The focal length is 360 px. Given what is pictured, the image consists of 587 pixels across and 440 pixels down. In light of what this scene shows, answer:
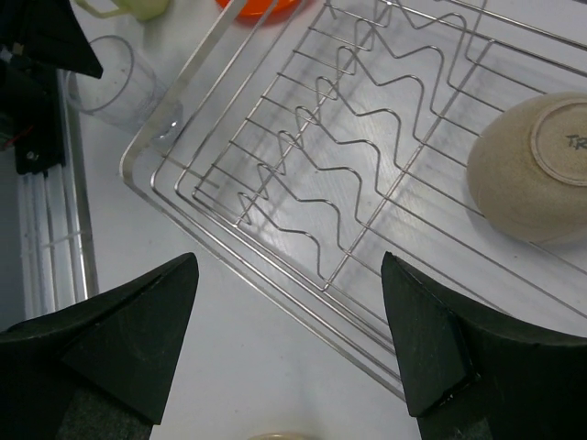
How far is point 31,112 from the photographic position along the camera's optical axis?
47.2 centimetres

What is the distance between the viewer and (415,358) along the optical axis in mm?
105

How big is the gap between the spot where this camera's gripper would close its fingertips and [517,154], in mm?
194

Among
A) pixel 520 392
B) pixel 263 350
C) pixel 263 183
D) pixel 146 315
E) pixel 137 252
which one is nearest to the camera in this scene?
pixel 520 392

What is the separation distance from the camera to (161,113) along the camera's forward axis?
30.9 centimetres

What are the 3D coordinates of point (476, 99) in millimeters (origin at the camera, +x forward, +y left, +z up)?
(336, -165, 111)

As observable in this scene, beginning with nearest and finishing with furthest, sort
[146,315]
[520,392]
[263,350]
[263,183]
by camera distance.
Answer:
[520,392] < [146,315] < [263,350] < [263,183]

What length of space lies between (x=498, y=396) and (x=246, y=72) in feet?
1.390

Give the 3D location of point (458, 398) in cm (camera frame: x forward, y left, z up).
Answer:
(7.7, -3.4, -3.9)

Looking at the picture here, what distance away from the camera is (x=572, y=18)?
33.4 cm

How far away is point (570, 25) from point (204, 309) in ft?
1.471

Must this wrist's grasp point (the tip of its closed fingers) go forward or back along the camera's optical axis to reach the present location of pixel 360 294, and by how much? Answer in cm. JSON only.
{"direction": "forward", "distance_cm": 18.4}

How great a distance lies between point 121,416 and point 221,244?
29.4 centimetres

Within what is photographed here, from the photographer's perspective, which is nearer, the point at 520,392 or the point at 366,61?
the point at 520,392

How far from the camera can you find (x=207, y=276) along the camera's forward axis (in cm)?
38.0

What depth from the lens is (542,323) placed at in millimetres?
289

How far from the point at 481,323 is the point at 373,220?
26.8 centimetres

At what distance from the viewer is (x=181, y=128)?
0.432 metres

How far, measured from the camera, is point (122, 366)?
0.089 meters

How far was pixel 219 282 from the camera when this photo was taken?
0.375m

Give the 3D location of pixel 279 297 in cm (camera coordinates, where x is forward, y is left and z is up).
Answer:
(35.5, 2.1, -7.8)

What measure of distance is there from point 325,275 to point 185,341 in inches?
6.37

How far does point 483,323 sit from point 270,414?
0.309m

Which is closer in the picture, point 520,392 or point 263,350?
point 520,392

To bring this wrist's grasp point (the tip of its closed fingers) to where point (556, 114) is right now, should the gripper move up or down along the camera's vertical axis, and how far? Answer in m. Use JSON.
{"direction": "up", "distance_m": 0.089}

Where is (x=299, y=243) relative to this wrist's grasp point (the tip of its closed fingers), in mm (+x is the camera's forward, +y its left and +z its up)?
(211, -4, -7)

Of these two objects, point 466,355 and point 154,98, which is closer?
point 466,355
